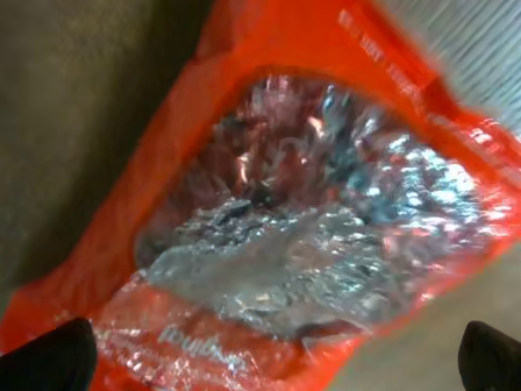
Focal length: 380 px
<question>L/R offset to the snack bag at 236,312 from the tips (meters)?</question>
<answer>Left 0.012 m.</answer>
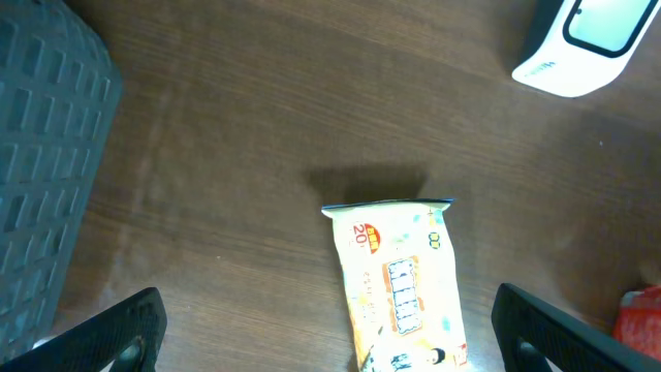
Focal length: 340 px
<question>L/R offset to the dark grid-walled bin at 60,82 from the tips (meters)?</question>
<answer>Left 0.195 m.</answer>
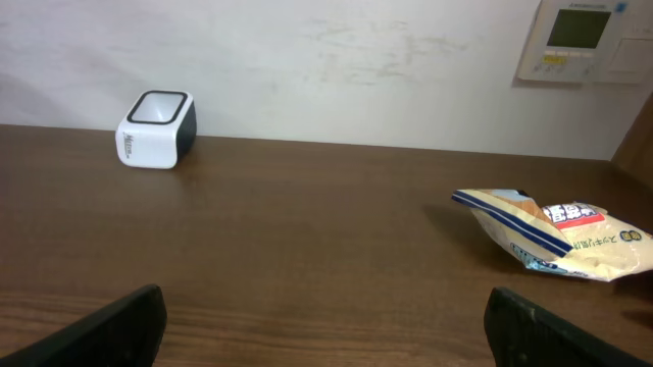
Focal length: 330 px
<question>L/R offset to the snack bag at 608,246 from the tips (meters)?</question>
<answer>Right 0.292 m.</answer>
